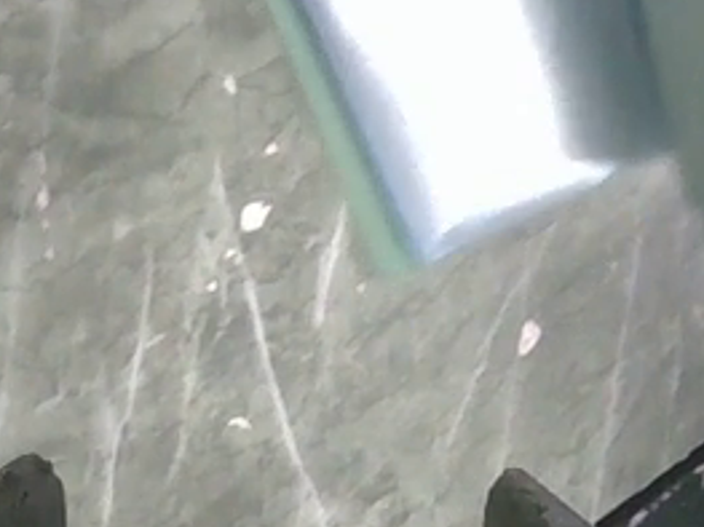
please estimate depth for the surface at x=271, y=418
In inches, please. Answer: Looks like 10.5 in.
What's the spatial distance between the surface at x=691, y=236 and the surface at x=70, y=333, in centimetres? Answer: Around 23.0 cm.
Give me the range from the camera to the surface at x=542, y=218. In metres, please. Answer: About 0.327 m.
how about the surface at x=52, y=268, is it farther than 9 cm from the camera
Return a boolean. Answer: true
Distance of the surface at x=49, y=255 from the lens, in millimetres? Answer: It's roughly 223 mm from the lens.
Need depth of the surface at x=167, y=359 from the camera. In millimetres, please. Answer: Estimated at 245 mm.
